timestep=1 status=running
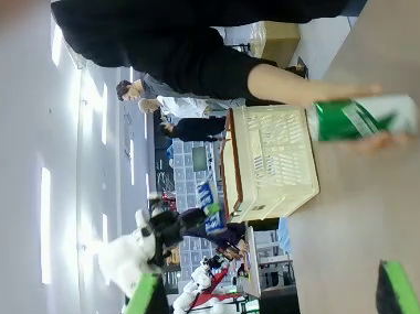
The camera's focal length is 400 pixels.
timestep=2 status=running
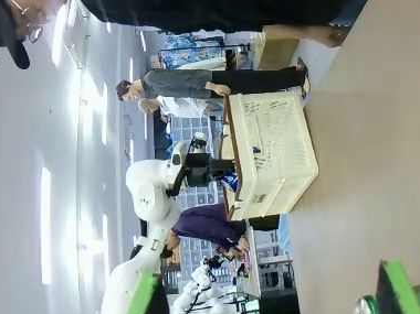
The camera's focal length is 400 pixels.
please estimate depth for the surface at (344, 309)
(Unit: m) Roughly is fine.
0.87 m
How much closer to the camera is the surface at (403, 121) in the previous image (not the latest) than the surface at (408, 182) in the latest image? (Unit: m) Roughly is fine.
0.09 m
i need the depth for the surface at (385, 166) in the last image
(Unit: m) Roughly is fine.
0.65 m
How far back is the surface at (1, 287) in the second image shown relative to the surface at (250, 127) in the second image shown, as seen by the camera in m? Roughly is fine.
1.40 m
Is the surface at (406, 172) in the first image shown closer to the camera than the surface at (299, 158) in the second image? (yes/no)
Yes
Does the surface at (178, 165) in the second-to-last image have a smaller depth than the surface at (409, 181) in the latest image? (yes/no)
No
